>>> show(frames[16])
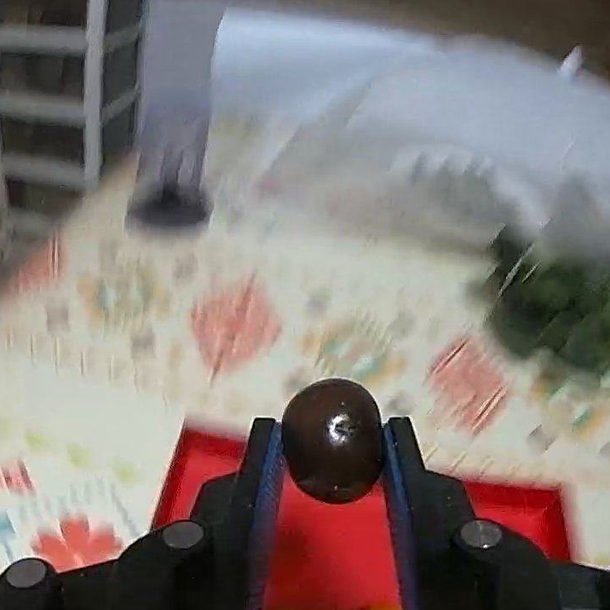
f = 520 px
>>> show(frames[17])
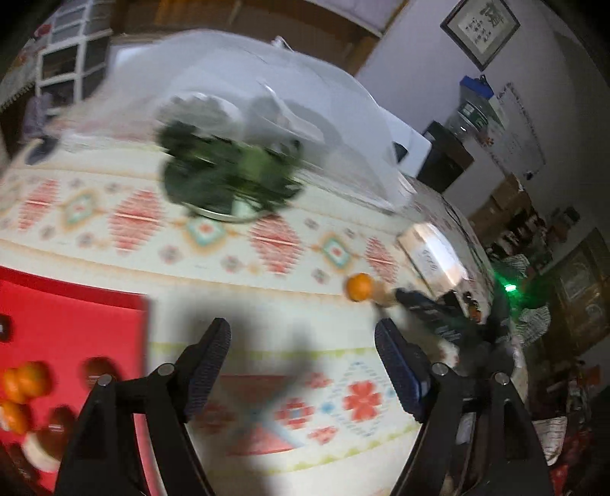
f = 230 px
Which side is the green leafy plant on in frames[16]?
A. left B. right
B.
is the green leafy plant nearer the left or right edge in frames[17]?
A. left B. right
A.
